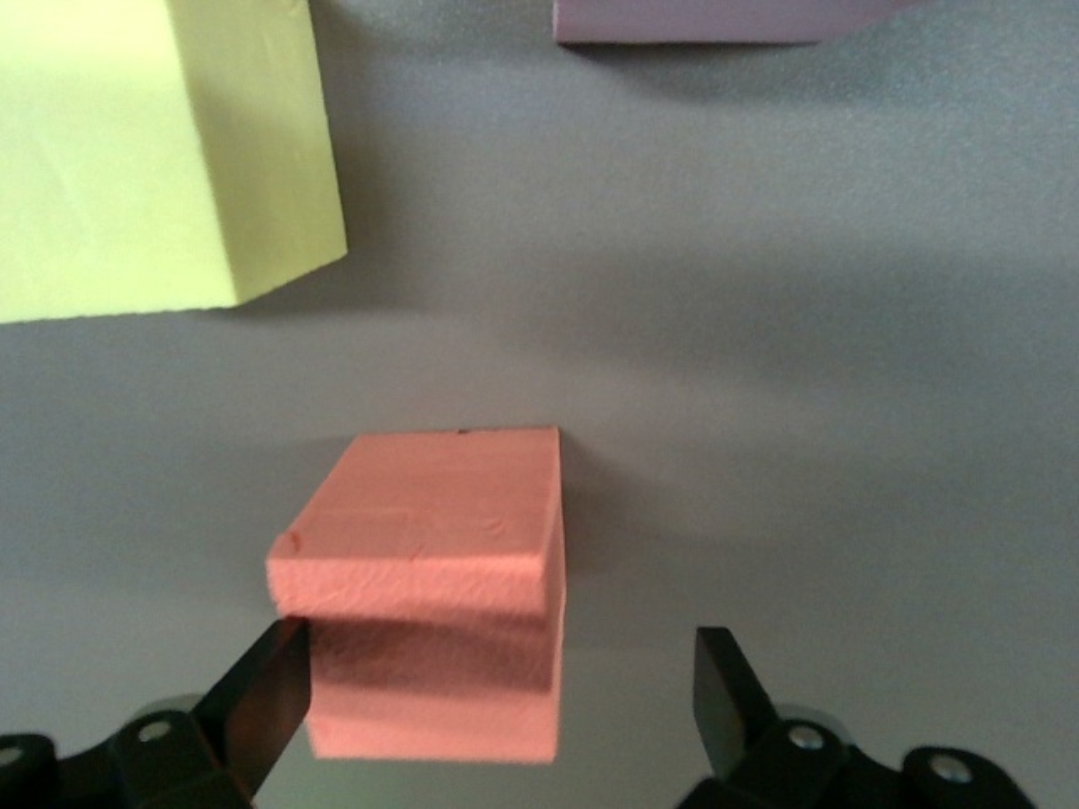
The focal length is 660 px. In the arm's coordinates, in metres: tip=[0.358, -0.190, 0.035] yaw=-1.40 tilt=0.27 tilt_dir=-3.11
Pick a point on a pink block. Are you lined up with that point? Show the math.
Pink block: pixel (422, 560)
Going straight down, the gripper lands at: (503, 658)
Gap right in the picture ≈ -0.013 m
Gap up in the picture ≈ 0.042 m
Picture right, in the arm's axes = (cos(yaw), sin(yaw)) = (cos(-1.40), sin(-1.40)) = (0.170, -0.985)
Picture up, in the arm's axes = (-sin(yaw), cos(yaw)) = (0.985, 0.170)
Move = gap right · picture right + gap up · picture up = -0.013 · (0.170, -0.985) + 0.042 · (0.985, 0.170) = (0.039, 0.020) m
Goal = tip + move = (0.358, -0.190) + (0.039, 0.020) = (0.397, -0.170) m
Length of the move = √(0.039² + 0.020²) = 0.044 m
Lined up (within 0.02 m)? 0.044 ≥ 0.02, so no
